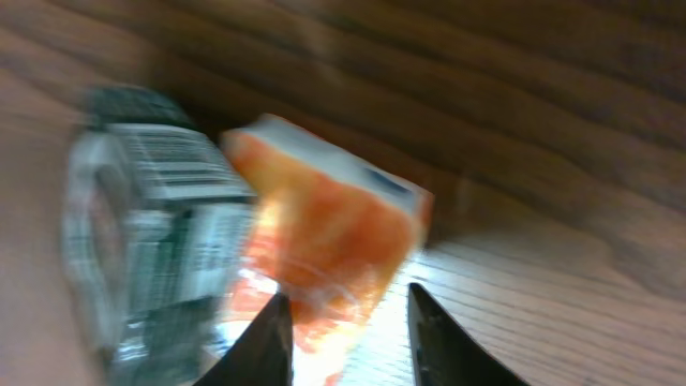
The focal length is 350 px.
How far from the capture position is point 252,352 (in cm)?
6.4

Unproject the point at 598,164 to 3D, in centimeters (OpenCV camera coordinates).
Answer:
(6.7, -0.7, 9.0)

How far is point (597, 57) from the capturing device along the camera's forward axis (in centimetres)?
8.2

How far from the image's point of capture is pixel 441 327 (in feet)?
0.231

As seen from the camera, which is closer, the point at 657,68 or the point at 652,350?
the point at 657,68

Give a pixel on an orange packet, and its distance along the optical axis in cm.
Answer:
(326,232), 8.5 cm

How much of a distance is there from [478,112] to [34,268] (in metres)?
0.194

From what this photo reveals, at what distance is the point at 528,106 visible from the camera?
8.9 centimetres

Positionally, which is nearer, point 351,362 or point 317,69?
point 317,69

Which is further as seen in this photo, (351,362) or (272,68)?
(351,362)

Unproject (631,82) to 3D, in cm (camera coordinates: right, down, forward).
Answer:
(7.0, -2.6, 8.2)

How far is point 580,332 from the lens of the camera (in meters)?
0.105

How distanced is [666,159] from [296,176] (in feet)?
0.301

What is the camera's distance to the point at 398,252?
86 millimetres

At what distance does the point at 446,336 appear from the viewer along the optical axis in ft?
0.220

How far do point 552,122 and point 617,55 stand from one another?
0.065 feet

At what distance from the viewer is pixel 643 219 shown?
0.091 meters
